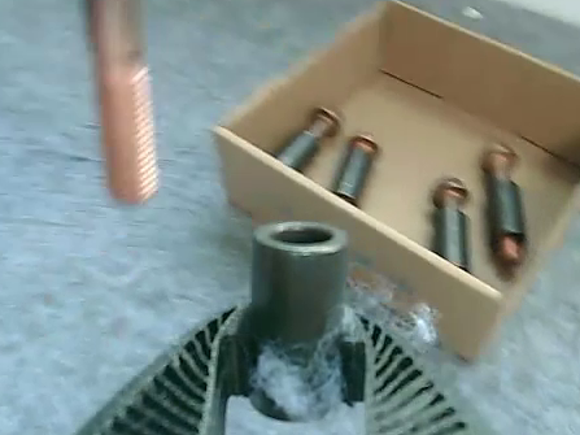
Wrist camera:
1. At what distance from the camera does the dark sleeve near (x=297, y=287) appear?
Around 10.5 centimeters.
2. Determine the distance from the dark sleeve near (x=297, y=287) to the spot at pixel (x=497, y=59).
Roughly 26.6 centimeters.
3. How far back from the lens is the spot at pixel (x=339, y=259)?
The camera is 10.7 centimeters from the spot at pixel (x=339, y=259).
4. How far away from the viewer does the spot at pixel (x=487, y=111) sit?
34.8 centimeters or so.
